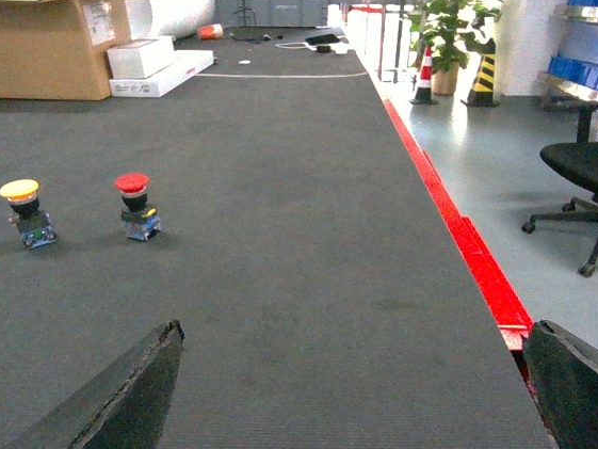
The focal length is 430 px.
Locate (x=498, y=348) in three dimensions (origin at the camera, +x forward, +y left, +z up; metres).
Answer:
(0.382, -0.182, -0.113)

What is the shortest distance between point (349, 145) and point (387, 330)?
1.754 ft

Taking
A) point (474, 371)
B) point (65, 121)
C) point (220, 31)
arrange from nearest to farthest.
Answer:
point (474, 371)
point (65, 121)
point (220, 31)

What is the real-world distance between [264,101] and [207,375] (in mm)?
922

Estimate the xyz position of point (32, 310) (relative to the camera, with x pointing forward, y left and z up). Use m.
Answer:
(0.433, 0.267, -0.087)

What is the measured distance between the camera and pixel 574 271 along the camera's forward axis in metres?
1.782

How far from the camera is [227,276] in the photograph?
1.575 ft

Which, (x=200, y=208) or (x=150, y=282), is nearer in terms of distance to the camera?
(x=150, y=282)

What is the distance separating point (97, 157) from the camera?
2.676 feet

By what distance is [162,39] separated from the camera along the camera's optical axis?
1327 millimetres

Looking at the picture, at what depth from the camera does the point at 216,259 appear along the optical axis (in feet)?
1.676

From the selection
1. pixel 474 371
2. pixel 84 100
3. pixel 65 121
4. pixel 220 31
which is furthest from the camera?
pixel 220 31

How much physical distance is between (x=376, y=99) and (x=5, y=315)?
1001 millimetres

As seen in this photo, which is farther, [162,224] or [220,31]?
[220,31]

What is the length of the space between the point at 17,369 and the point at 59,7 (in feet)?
3.263

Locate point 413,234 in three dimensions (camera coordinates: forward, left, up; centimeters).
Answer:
(56.4, -15.1, -1.3)

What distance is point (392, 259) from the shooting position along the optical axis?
1.677ft

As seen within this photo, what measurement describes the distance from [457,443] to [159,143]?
77.5cm

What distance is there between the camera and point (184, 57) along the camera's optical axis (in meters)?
1.469

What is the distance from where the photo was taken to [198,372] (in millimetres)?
361

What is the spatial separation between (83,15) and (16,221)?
30.77 inches

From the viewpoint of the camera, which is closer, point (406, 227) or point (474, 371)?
point (474, 371)

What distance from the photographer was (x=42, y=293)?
1.493 feet
